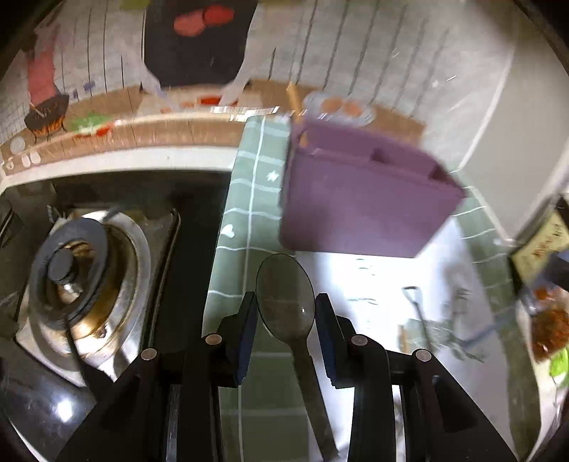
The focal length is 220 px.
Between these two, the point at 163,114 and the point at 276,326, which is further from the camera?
the point at 163,114

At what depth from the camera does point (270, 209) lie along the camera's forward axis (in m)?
0.242

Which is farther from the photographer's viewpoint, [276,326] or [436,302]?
[436,302]

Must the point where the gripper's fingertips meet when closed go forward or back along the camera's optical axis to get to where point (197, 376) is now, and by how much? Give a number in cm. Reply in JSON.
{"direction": "back", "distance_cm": 7.3}

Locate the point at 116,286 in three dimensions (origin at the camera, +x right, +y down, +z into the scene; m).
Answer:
(-0.148, 0.040, 0.146)

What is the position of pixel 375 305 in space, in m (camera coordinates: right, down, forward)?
(0.087, 0.064, 0.193)

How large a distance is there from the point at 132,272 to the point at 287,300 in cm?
14.4

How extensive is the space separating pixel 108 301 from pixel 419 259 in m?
0.339

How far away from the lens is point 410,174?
5.78 inches

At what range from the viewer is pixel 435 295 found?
0.687 feet

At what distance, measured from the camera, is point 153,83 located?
22.5 cm

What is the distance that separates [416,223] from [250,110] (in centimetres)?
27.4

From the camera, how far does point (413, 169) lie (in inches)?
8.60

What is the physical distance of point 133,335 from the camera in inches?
4.97

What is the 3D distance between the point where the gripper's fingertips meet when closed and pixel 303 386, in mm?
78

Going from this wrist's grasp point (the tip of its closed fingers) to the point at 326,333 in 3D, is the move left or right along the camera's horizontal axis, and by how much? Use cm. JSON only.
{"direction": "right", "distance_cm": 1.8}

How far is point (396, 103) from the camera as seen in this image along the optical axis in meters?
0.269

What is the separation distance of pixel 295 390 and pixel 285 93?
0.353 meters

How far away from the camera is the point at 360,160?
0.141 meters

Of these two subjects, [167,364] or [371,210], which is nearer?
[167,364]

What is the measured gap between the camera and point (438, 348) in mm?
167

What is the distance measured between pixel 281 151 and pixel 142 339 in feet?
0.916

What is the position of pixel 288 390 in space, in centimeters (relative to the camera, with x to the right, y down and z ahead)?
(0.2, 11.2, 13.5)

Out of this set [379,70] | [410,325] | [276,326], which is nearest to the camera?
[276,326]

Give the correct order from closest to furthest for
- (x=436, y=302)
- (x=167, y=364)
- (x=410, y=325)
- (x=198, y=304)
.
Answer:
(x=167, y=364)
(x=198, y=304)
(x=410, y=325)
(x=436, y=302)

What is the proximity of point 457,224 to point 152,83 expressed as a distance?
0.559 meters

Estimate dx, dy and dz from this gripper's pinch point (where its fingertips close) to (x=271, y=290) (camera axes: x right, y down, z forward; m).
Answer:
(-0.008, -0.004, 0.000)
